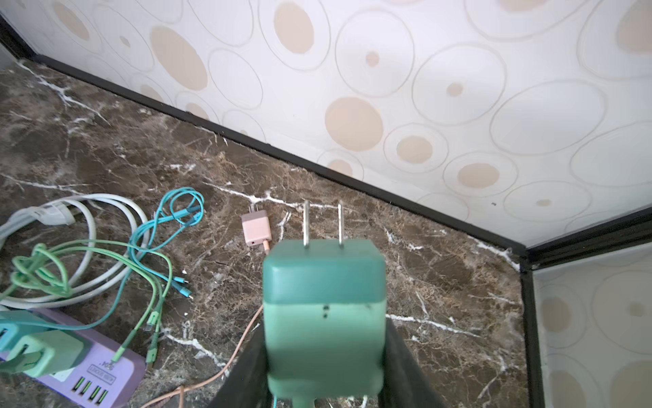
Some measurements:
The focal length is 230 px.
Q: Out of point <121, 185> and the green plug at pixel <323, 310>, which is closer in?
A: the green plug at pixel <323, 310>
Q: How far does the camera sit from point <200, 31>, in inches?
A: roughly 14.0 in
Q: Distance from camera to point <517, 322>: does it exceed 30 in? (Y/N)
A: N
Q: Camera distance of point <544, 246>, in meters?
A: roughly 0.428 m
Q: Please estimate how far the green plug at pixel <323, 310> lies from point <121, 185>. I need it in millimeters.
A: roughly 482 mm
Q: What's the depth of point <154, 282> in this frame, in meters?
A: roughly 0.326 m
